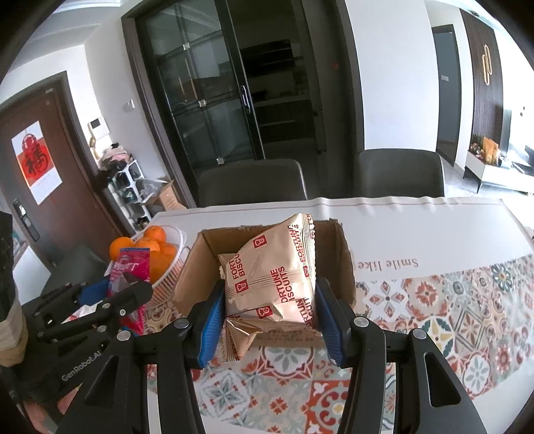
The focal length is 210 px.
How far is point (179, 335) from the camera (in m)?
0.07
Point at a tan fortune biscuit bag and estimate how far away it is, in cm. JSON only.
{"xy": [269, 277], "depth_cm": 9.7}
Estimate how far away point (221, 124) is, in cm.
137.2
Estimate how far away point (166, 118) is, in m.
1.34
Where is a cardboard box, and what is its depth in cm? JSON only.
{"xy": [199, 274], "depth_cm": 32.2}
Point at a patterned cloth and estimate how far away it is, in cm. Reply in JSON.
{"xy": [277, 377], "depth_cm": 27.0}
